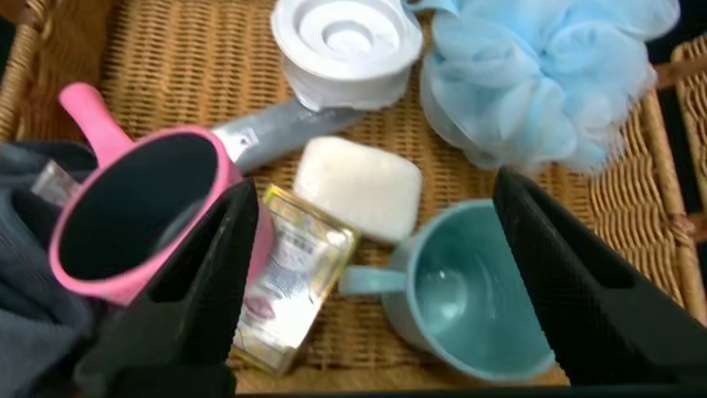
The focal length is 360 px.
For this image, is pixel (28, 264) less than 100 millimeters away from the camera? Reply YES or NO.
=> NO.
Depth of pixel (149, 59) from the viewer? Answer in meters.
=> 0.265
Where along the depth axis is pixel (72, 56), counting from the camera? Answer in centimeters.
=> 22.2
